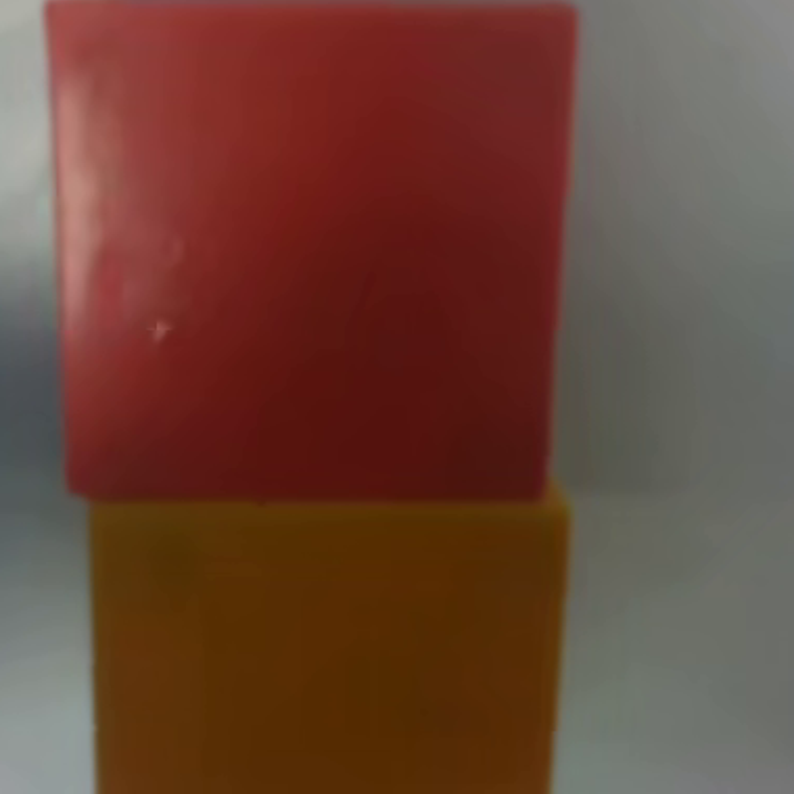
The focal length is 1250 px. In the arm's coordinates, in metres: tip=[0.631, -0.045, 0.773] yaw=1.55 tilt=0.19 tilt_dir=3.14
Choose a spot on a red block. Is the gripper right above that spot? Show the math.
Red block: at (310, 243)
Going straight down, the gripper lands at: (301, 627)
Offset right in the image ≈ 0.000 m
Offset up in the image ≈ 0.040 m
Image right, in the arm's axes = (cos(yaw), sin(yaw)) = (cos(1.55), sin(1.55)) = (0.021, 1.000)
Image up, in the arm's axes = (-sin(yaw), cos(yaw)) = (-1.000, 0.021)
Move = offset right × image right + offset up × image up = 0.000 × (0.021, 1.000) + 0.040 × (-1.000, 0.021) = (-0.040, 0.001) m
Goal = tip + move = (0.631, -0.045) + (-0.040, 0.001) = (0.591, -0.044) m
Distance to move = √((-0.040)² + 0.001²) = 0.040 m
Lined up (within 0.02 m)? 0.040 ≥ 0.02, so no
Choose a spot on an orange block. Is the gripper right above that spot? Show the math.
Orange block: at (324, 642)
Going straight down, the gripper lands at: (301, 627)
Offset right in the image ≈ 0.001 m
Offset up in the image ≈ 0.009 m
Image right, in the arm's axes = (cos(yaw), sin(yaw)) = (cos(1.55), sin(1.55)) = (0.021, 1.000)
Image up, in the arm's axes = (-sin(yaw), cos(yaw)) = (-1.000, 0.021)
Move = offset right × image right + offset up × image up = 0.001 × (0.021, 1.000) + 0.009 × (-1.000, 0.021) = (-0.009, 0.001) m
Goal = tip + move = (0.631, -0.045) + (-0.009, 0.001) = (0.622, -0.044) m
Distance to move = √((-0.009)² + 0.001²) = 0.009 m
Lined up (within 0.02 m)? 0.009 < 0.02, so yes
